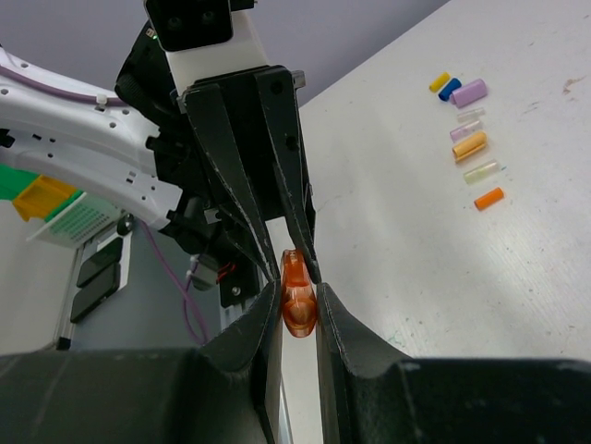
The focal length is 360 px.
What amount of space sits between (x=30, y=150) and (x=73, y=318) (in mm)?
519

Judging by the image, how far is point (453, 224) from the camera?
0.424 meters

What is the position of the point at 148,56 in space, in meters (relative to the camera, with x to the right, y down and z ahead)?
(-0.110, -0.121, 0.256)

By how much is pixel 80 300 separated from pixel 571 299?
2.900 ft

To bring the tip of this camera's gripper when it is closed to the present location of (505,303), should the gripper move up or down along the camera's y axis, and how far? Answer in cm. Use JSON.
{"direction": "down", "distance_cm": 5.7}

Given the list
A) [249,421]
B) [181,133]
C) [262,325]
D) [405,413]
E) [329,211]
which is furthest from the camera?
[329,211]

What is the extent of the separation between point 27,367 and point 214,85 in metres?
0.191

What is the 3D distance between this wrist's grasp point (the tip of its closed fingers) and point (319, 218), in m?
0.400

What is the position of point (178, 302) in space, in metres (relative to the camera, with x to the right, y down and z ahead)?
(-0.217, 0.131, 0.632)

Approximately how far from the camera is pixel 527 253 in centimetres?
36.5

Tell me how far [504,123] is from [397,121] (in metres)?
0.152

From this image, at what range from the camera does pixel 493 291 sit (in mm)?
367

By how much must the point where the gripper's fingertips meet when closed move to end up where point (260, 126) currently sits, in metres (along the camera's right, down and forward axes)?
(-0.024, -0.078, 0.067)

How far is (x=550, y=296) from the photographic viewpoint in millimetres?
337

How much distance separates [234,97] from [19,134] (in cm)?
32.2

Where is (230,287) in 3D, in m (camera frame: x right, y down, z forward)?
(-0.112, 0.092, 0.564)

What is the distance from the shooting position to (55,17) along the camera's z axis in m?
0.579

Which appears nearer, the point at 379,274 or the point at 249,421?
the point at 249,421

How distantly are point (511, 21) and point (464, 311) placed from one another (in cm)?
43.1

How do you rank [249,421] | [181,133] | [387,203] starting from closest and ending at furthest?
[249,421], [181,133], [387,203]

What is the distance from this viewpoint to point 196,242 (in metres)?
0.510

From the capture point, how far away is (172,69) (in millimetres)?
208

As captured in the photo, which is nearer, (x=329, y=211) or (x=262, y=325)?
(x=262, y=325)

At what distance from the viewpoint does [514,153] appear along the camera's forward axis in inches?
16.63

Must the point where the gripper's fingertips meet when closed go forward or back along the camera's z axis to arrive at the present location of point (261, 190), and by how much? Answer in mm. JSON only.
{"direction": "forward", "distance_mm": 82}

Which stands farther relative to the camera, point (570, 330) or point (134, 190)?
point (134, 190)

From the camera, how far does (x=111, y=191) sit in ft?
1.456
